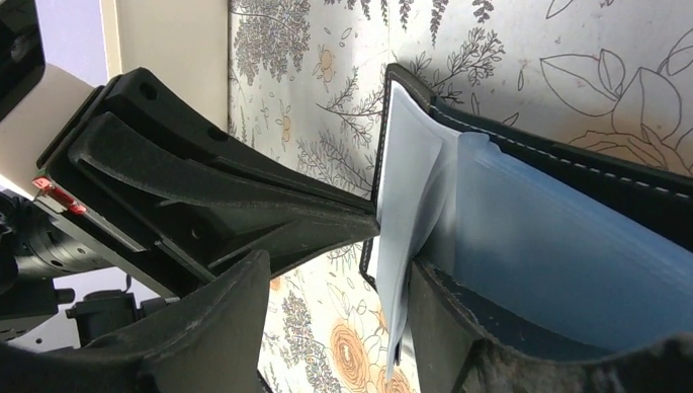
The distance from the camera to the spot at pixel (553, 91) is 5.0 in.
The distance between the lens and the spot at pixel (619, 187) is 4.0 in.
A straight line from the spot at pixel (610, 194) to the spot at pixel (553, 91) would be 1.5 in long.
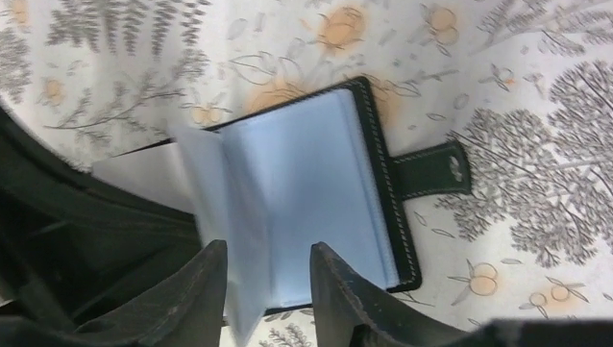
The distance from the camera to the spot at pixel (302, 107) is 8.2 in.
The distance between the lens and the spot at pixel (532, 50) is 7.4 in.
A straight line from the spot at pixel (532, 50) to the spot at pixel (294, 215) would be 5.1 in long.
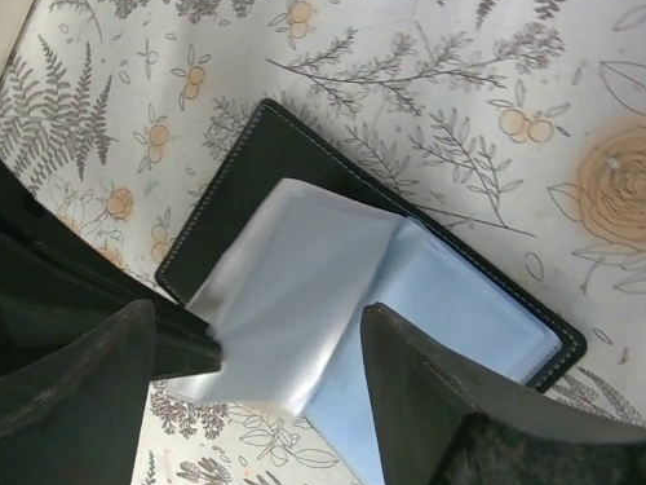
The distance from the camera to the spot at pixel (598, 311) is 8.2 in.
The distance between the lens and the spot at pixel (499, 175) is 8.7 in.
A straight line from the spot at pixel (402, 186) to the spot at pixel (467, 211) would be 1.1 in long.
